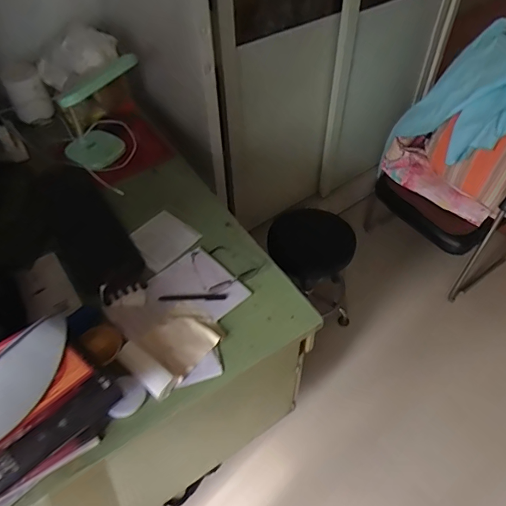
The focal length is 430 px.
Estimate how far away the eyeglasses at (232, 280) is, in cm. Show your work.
Edges: (191, 252), (258, 272)
Real size across the line of sight ≈ 16.3 cm
Size in the image = sqrt((258 - 191)^2 + (272 - 252)^2) = 70 px
Depth = focal length * real size / size in the image = 430 * 16.3 / 70 = 100.1 cm
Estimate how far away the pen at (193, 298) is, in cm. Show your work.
Edges: (158, 298), (227, 296)
Real size across the line of sight ≈ 15.4 cm
Size in the image = sqrt((227 - 158)^2 + (298 - 296)^2) = 69 px
Depth = focal length * real size / size in the image = 430 * 15.4 / 69 = 96.0 cm
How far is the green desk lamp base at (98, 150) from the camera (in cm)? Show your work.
Edges: (64, 150), (126, 150)
Real size across the line of sight ≈ 17.4 cm
Size in the image = 126 - 64 = 62 px
Depth = focal length * real size / size in the image = 430 * 17.4 / 62 = 120.7 cm
